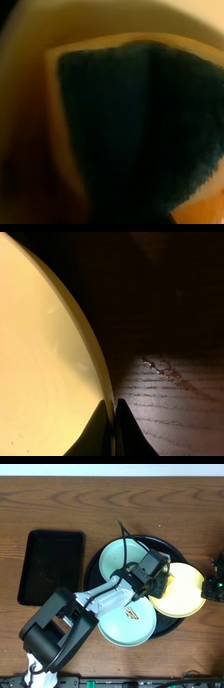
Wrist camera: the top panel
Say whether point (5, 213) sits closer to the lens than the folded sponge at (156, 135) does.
no
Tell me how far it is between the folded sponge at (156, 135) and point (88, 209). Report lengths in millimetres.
20 mm
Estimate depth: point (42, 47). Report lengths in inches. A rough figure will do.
4 in
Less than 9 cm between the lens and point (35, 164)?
no
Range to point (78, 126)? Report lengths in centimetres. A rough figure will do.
9 cm
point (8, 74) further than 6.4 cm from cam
yes
